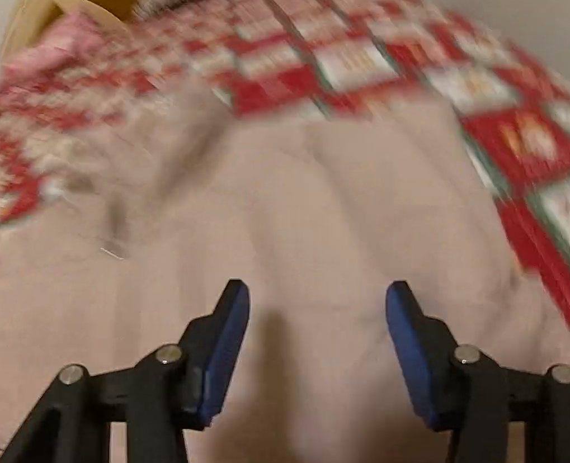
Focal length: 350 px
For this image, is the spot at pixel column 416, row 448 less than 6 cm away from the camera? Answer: nope
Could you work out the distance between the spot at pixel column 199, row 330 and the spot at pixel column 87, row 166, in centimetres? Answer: 22.5 cm
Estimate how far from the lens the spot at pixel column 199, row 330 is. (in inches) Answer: 3.6 in
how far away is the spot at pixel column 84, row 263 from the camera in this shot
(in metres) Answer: 0.219 m
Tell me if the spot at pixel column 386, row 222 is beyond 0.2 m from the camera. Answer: nope
